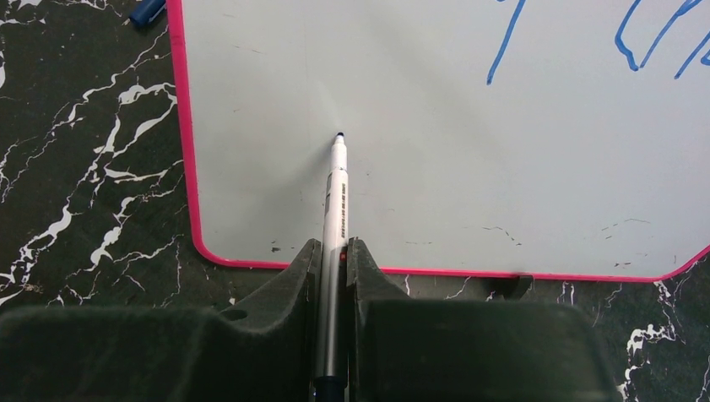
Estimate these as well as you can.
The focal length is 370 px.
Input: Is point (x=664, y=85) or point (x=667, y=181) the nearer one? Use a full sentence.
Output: Depth-wise, of point (x=664, y=85) and point (x=667, y=181), the nearer is point (x=664, y=85).
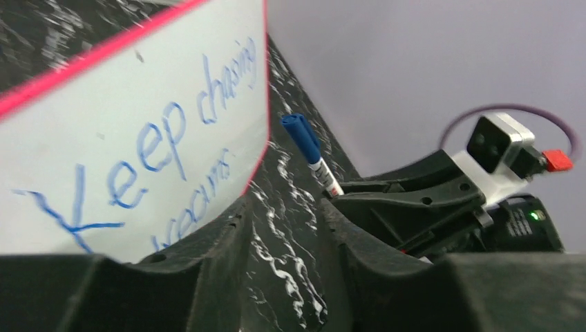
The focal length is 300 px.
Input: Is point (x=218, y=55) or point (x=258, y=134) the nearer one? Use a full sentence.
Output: Depth-wise, of point (x=218, y=55) and point (x=258, y=134), the nearer is point (x=218, y=55).
